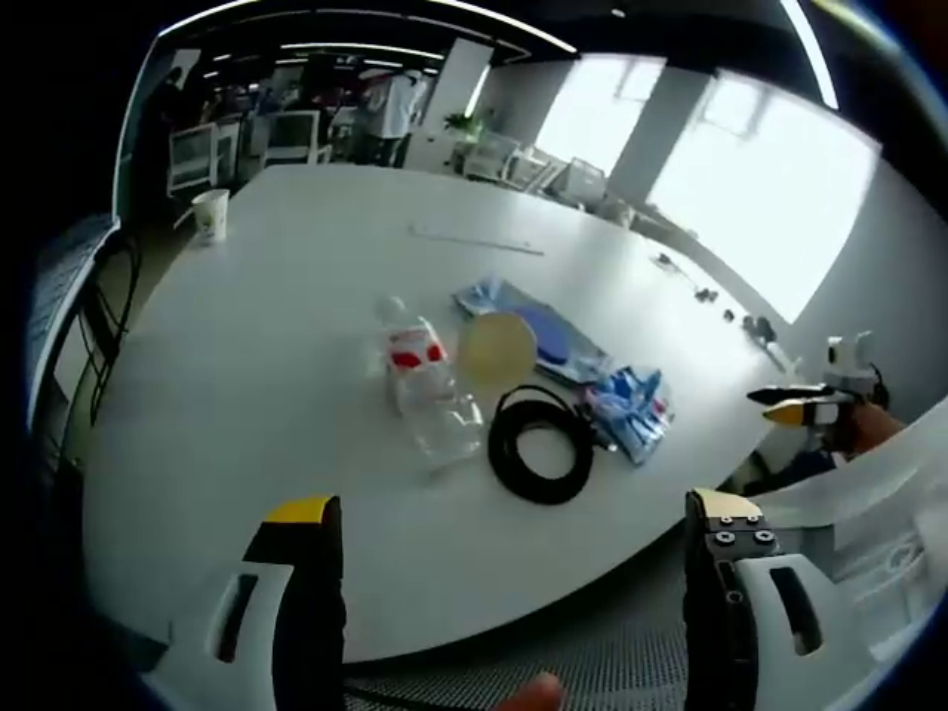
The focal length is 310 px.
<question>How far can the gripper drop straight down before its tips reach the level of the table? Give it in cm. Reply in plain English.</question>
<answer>I'd estimate 11.6 cm.</answer>
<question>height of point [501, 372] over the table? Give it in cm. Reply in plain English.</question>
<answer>Its height is 5.0 cm.</answer>
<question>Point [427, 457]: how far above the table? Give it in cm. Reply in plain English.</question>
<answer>Its height is 0.0 cm.</answer>
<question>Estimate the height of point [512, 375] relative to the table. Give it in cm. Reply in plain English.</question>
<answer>It's 5.2 cm up.</answer>
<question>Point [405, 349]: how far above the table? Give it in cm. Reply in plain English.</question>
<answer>It's 5.4 cm up.</answer>
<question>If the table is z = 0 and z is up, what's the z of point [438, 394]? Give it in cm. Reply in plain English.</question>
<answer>Its height is 3.9 cm.</answer>
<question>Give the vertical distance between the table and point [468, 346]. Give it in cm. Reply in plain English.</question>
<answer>Its height is 5.6 cm.</answer>
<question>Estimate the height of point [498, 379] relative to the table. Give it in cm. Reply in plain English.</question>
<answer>Its height is 4.4 cm.</answer>
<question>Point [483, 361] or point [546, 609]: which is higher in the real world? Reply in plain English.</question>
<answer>It's point [483, 361].</answer>
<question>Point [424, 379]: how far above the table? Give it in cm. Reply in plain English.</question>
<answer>It's 4.7 cm up.</answer>
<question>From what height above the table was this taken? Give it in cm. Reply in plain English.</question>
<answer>The camera is at 23.2 cm.</answer>
